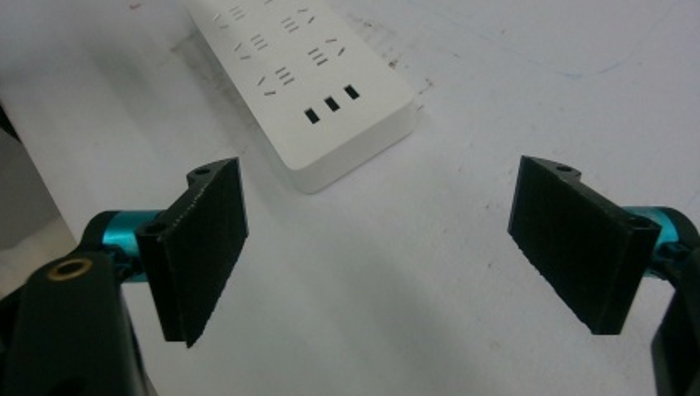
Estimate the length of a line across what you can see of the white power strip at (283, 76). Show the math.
Actual span: about 8.4 cm
Edge pixels: (245, 100), (353, 33)
Apparent span = sqrt((353 - 245)^2 + (100 - 33)^2) = 127 px
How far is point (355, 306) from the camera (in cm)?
18.8
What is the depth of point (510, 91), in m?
0.231
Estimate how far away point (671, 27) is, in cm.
23.3
